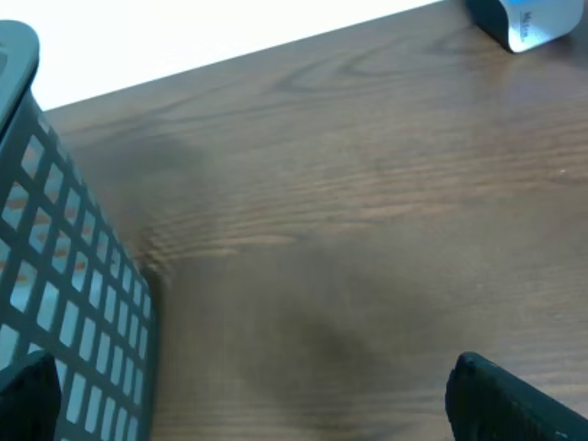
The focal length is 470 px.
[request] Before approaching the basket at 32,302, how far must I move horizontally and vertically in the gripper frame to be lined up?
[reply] It's 11.4cm left and 8.0cm down.
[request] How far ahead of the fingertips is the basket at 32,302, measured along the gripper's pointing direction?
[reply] Approximately 12.9cm.
